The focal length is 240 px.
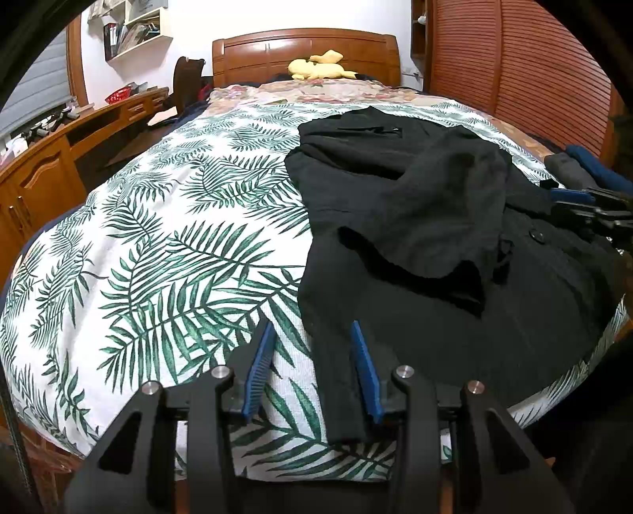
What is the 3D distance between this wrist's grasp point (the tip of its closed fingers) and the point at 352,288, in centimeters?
3.0

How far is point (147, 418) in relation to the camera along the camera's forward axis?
0.05m

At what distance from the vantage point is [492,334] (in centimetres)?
11.4

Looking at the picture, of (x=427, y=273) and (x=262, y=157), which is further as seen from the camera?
(x=262, y=157)

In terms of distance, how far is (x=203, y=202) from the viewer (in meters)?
0.27

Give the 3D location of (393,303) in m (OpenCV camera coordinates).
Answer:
(0.045, 0.023, 0.132)

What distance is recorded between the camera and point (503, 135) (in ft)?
1.80

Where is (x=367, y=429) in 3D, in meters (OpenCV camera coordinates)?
(0.023, 0.071, 0.085)

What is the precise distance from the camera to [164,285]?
0.15 m

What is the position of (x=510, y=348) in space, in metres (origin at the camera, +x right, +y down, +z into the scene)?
(0.119, 0.051, 0.106)

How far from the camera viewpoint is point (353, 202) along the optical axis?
221 millimetres

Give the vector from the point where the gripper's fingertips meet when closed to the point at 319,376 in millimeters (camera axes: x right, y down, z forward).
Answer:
(2, 16, -29)

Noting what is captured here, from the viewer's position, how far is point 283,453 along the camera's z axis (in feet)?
0.27

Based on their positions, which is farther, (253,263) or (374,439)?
(253,263)

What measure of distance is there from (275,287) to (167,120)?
1.55 metres

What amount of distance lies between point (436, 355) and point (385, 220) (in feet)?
0.30

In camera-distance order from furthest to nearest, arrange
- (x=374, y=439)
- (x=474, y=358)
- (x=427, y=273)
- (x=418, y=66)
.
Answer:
(x=418, y=66), (x=427, y=273), (x=474, y=358), (x=374, y=439)

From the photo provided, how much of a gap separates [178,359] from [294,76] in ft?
5.63

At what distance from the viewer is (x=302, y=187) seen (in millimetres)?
249

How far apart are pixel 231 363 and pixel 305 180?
8.88 inches

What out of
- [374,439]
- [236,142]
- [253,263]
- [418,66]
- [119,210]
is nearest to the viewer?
[374,439]

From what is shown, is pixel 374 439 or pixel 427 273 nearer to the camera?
pixel 374 439

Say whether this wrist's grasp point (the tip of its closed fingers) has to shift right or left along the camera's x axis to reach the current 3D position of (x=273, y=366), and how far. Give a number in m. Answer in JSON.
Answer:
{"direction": "left", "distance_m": 0.020}

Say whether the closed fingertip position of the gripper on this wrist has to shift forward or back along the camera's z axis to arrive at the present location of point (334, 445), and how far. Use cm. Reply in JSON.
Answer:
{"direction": "back", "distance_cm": 4.3}

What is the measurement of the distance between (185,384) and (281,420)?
1.85 inches

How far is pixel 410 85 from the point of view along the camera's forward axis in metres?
1.57

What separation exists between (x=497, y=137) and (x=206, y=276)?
0.88 m
